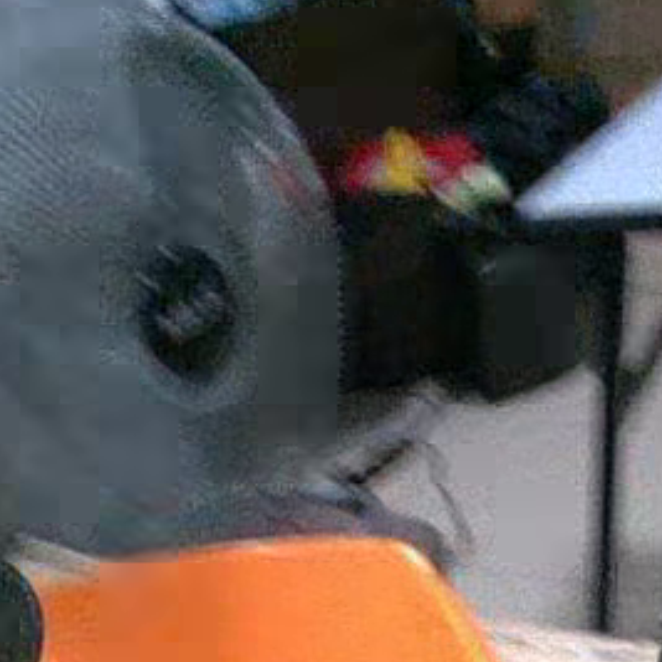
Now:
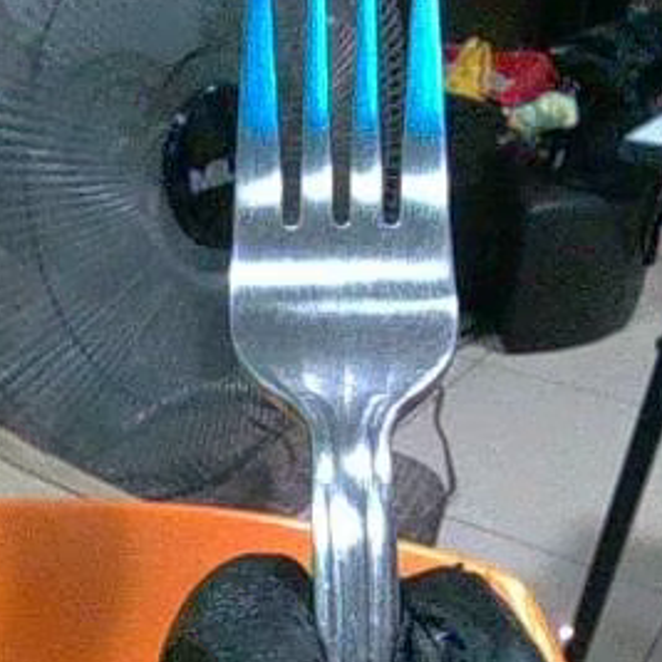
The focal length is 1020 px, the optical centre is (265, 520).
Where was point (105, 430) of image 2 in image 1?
[133, 540]
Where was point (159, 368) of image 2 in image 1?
[168, 479]
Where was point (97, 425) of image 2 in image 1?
[126, 537]
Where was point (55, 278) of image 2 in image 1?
[69, 425]
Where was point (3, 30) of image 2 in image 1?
out of view
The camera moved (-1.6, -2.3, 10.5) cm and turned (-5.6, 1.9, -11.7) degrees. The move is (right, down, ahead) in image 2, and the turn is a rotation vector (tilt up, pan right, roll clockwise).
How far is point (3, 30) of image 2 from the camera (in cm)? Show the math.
In image 1: out of view, so can't triangulate
Estimated depth ≈ 49.3 cm
